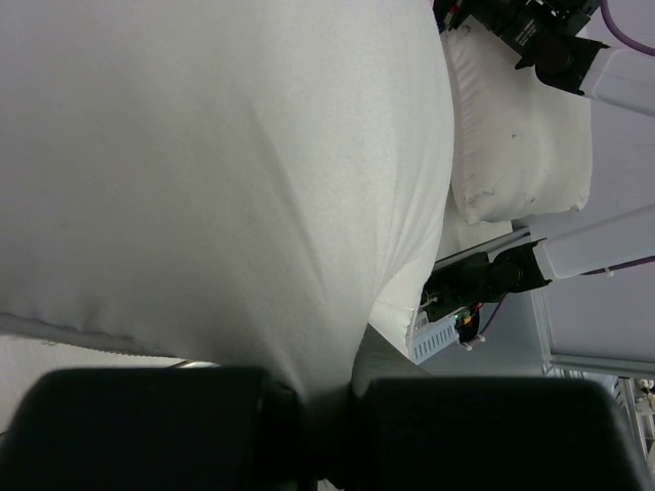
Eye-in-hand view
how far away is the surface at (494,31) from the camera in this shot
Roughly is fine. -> 0.52 m
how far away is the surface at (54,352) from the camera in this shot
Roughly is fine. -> 0.31 m
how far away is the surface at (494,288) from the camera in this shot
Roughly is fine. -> 0.58 m
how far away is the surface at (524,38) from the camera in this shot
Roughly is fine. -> 0.50 m
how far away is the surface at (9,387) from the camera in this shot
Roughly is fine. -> 0.29 m
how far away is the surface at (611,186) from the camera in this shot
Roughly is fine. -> 0.73 m
